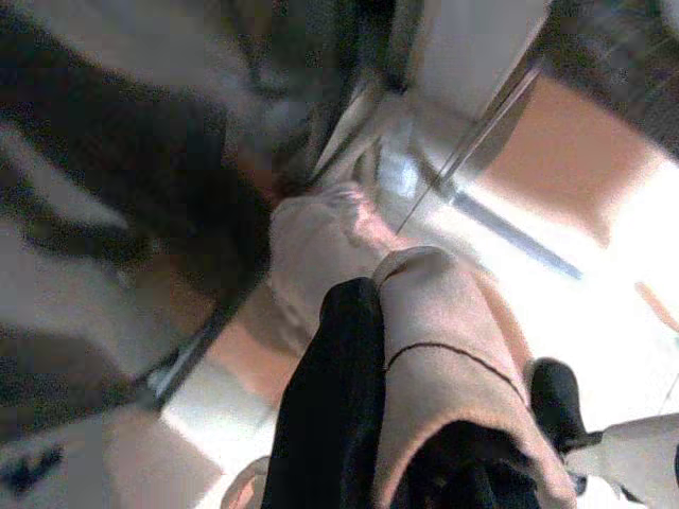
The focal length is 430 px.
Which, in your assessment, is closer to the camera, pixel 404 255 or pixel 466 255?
pixel 404 255

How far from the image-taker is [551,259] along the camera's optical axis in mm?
710

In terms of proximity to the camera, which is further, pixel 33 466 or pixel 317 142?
pixel 317 142

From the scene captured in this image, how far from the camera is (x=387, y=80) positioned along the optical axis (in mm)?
754

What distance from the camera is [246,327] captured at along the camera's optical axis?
69.0 cm

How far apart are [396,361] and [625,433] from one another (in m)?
0.573

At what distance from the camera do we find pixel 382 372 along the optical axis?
66 millimetres

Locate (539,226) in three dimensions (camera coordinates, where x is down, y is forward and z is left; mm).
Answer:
(-45, 716, -324)

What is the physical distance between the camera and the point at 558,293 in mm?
703

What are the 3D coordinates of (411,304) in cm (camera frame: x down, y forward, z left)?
(0.9, 7.7, -1.2)

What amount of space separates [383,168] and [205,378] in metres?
0.445

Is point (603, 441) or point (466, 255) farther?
point (466, 255)

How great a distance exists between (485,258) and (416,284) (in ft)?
2.176

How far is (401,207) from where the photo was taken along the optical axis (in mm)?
725

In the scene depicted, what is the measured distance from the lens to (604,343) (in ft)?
2.271

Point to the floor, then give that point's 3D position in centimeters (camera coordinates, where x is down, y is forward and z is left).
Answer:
(594, 277), at (3.9, 70.6, -40.9)

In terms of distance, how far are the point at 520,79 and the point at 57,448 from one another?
600 millimetres

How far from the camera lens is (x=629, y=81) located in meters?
0.369
